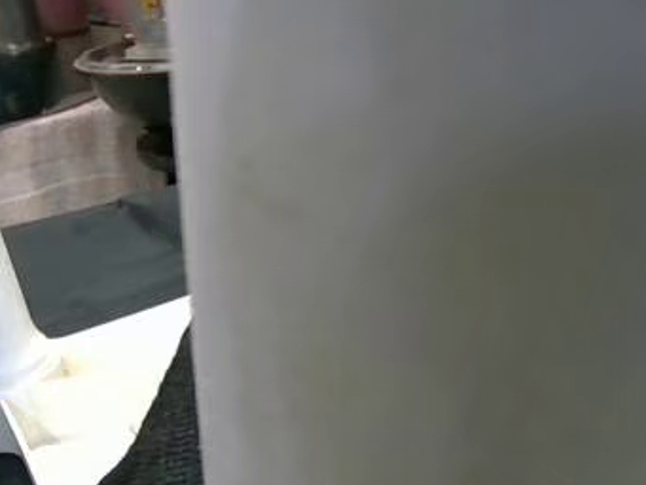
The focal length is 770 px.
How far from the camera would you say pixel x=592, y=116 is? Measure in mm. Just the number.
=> 43
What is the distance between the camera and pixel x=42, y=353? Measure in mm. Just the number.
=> 345
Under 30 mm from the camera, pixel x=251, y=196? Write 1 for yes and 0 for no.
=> 0
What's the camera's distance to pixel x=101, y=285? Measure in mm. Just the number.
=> 517
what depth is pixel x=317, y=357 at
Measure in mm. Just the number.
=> 53
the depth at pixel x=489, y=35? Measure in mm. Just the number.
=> 43
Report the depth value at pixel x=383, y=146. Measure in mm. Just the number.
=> 47
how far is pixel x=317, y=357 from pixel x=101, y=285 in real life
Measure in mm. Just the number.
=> 488
